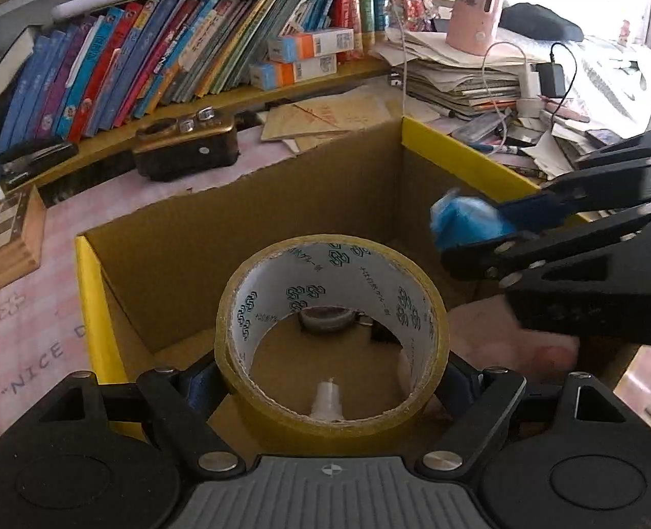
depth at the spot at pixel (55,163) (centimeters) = 44.2
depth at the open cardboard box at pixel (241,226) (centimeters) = 24.1
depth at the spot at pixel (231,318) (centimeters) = 12.4
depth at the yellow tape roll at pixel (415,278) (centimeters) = 13.7
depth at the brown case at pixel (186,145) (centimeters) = 42.5
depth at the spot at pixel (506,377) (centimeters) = 9.2
